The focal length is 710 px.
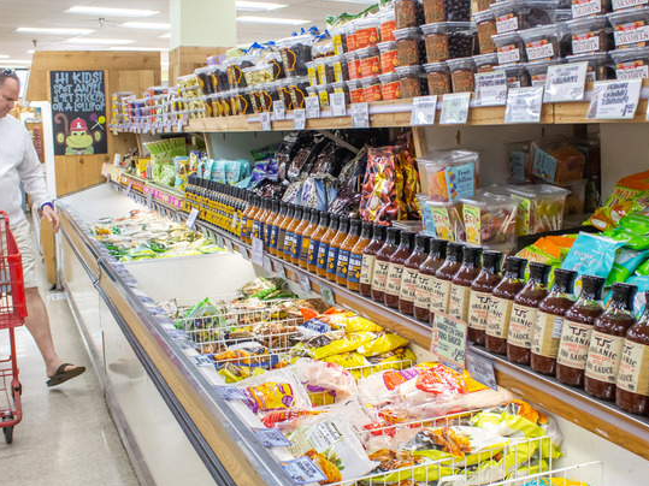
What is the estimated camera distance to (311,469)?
55.0 inches

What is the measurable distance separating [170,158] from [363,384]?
3919 millimetres

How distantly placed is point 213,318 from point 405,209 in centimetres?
89

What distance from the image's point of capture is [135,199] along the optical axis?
233 inches

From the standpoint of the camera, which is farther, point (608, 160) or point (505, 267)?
point (608, 160)

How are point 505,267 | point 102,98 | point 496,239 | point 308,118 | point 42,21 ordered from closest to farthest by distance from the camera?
1. point 505,267
2. point 496,239
3. point 308,118
4. point 102,98
5. point 42,21

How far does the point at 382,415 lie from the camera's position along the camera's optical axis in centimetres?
181

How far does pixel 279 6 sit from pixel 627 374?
11.9m

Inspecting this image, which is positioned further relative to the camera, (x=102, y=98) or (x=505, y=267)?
(x=102, y=98)

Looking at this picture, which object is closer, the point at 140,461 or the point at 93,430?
the point at 140,461

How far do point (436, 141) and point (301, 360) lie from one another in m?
0.76

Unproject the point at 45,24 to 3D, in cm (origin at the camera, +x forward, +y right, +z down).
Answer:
(1385, -540, -423)

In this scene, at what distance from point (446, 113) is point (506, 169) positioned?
1.92 ft

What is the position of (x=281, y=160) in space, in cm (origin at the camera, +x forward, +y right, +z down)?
(337, -21, -39)

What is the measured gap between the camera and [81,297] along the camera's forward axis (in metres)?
4.92

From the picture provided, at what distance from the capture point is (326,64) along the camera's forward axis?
235cm

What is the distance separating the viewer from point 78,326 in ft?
18.2

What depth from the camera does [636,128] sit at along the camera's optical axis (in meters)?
1.80

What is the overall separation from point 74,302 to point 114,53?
2.86m

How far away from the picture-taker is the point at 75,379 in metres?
4.62

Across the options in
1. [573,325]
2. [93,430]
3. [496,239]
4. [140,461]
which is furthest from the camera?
[93,430]

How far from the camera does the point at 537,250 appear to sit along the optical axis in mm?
1598

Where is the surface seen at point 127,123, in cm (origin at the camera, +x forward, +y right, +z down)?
(635, -176, -107)
